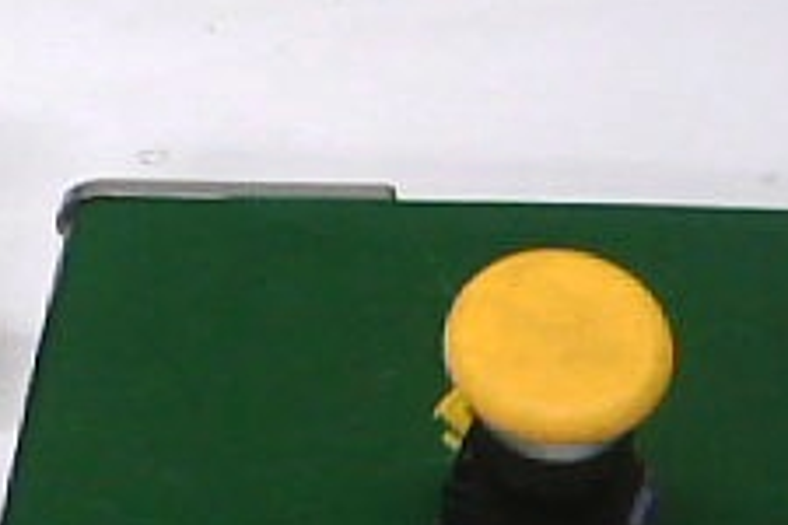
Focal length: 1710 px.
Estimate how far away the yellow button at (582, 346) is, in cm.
29.2
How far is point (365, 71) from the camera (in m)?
0.529
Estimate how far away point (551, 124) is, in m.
0.512
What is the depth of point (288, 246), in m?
0.394
